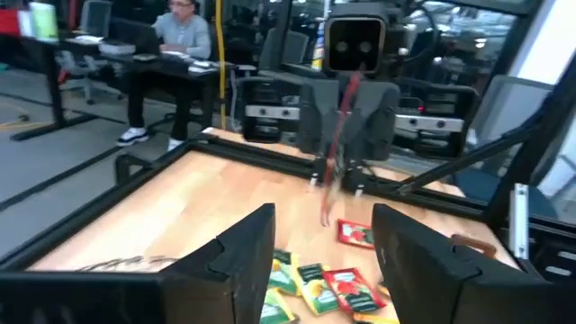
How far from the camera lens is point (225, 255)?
6.5cm

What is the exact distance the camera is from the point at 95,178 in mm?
1916

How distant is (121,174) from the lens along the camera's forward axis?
1.820 ft

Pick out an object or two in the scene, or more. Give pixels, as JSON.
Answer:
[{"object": "red sachet", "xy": [338, 126]}]

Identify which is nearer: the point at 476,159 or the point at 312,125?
the point at 312,125

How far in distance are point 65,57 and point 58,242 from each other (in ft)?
9.413

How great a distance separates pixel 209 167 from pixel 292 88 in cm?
44.3

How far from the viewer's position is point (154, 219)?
0.465 metres

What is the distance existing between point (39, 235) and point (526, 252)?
79.5cm

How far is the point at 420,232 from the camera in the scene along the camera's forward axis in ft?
0.252

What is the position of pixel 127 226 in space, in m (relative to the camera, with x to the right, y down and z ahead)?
(-0.246, 0.090, 0.437)

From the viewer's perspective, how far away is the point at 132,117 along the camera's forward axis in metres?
2.453

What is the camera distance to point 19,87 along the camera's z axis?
305.8 cm

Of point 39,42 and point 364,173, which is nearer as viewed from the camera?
point 364,173

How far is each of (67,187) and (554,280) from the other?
2270 mm

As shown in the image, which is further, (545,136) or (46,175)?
(46,175)

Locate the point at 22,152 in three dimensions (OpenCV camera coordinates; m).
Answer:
(-1.875, -0.097, 2.012)

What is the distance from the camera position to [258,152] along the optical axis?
76.2cm
